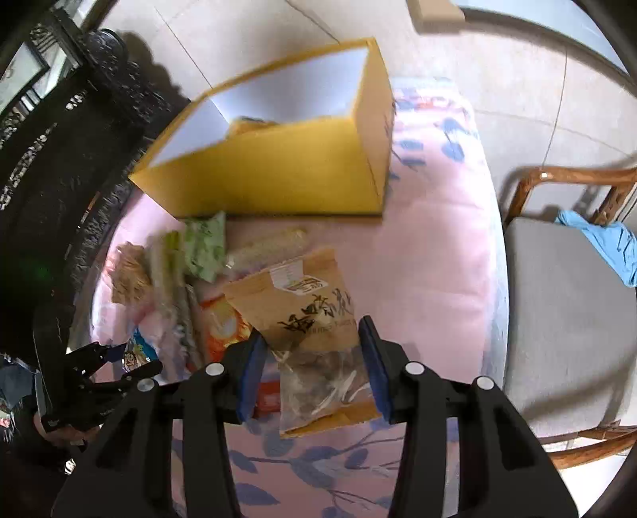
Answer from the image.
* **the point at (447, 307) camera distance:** 17.1 centimetres
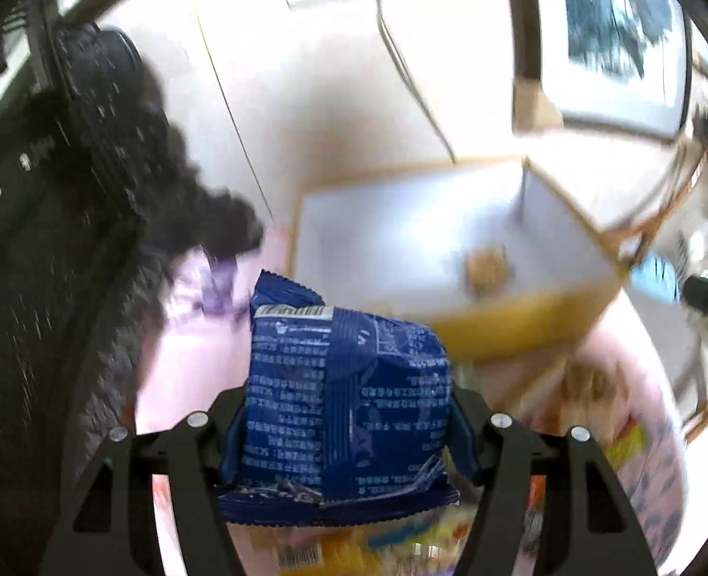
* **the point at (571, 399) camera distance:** 20.9 centimetres
